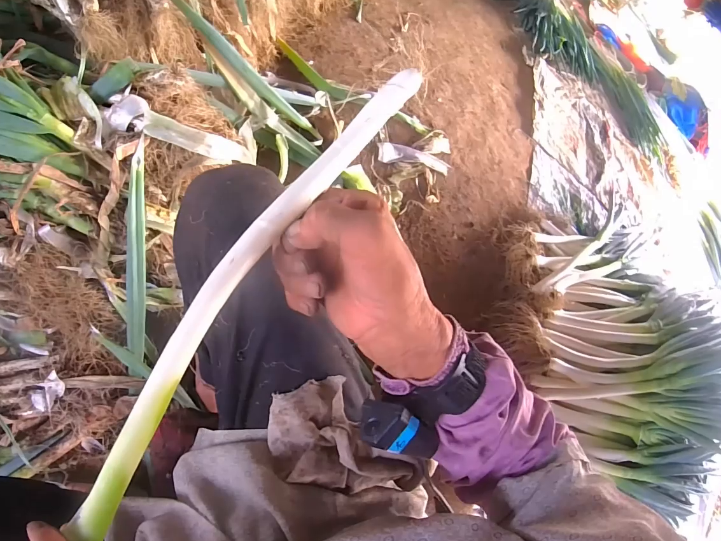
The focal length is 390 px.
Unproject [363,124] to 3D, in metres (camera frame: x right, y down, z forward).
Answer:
(0.004, -0.092, 0.236)

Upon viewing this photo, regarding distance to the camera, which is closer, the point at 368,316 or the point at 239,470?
the point at 368,316

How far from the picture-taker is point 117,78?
495 millimetres

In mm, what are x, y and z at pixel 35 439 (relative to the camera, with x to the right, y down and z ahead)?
(-566, 292, 465)

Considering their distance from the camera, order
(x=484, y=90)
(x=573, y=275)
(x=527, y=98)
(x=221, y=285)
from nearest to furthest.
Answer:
(x=221, y=285) → (x=573, y=275) → (x=484, y=90) → (x=527, y=98)

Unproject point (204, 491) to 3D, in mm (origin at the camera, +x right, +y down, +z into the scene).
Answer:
(-140, 206, 302)

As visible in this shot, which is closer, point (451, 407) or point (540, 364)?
point (451, 407)

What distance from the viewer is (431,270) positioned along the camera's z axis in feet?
3.00

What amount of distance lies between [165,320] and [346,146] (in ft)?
1.79

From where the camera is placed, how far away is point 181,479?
0.33m

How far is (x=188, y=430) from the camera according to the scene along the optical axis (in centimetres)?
40.3

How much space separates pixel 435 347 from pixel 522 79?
1.54 meters

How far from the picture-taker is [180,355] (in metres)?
0.19

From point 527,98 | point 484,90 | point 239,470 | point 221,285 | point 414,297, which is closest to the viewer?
point 221,285

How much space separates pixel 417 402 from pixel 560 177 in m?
1.27

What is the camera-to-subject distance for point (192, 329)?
0.19 m

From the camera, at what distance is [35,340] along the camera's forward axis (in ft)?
1.63

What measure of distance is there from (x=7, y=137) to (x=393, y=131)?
2.829ft

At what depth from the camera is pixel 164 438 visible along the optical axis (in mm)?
390

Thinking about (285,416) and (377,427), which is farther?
(285,416)

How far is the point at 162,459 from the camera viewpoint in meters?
0.38

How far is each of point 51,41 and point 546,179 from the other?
1389 mm

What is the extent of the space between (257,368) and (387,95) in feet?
0.84
